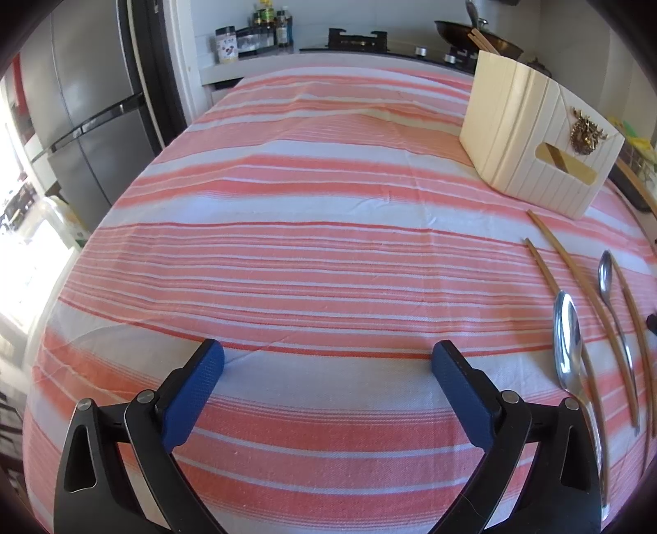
Operator: Which is farther out, pixel (350, 96) or pixel (165, 216)?
Robot: Pixel (350, 96)
Operator: Tell me how far into the scene pixel (428, 150) sits, measured from the camera. Give it in inches. No need to be exact.
Robot: 9 inches
Operator: Could you estimate how far pixel (421, 110) is from the camera in inches? No need to be exact.
Robot: 12 inches
Operator: Check whether the distance from the camera to pixel (231, 179) is below 18 inches.
Robot: Yes
Operator: Estimate how far from the lens pixel (223, 429) is. Give it in inches. No need to be exact.
Robot: 3 inches
Operator: How far does pixel (527, 191) lie from the point of view of this shot in inches? No need to be exact.
Robot: 7 inches
